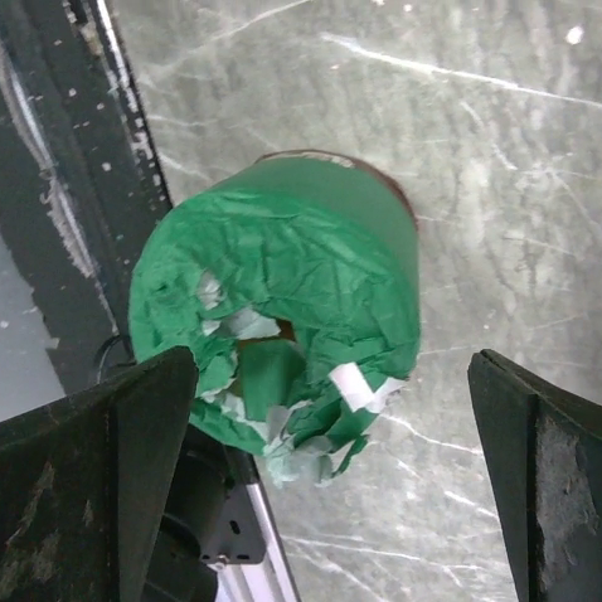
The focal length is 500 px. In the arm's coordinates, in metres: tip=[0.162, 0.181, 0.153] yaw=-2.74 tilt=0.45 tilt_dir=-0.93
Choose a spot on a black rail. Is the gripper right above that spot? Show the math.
Black rail: at (52, 187)
Going straight down, the gripper lands at: (345, 330)
Error right in the picture ≈ -0.189 m
Error up in the picture ≈ 0.013 m
Picture right, in the arm's axes = (cos(yaw), sin(yaw)) = (cos(-2.74), sin(-2.74)) = (-0.920, -0.391)
Picture up, in the arm's axes = (-sin(yaw), cos(yaw)) = (0.391, -0.920)
Move = error right · picture right + error up · picture up = -0.189 · (-0.920, -0.391) + 0.013 · (0.391, -0.920) = (0.179, 0.062) m
New position = tip + move = (0.162, 0.181) + (0.179, 0.062) = (0.341, 0.243) m
Distance to move = √(0.179² + 0.062²) = 0.189 m
Lined up (within 0.02 m)? 0.189 ≥ 0.02, so no
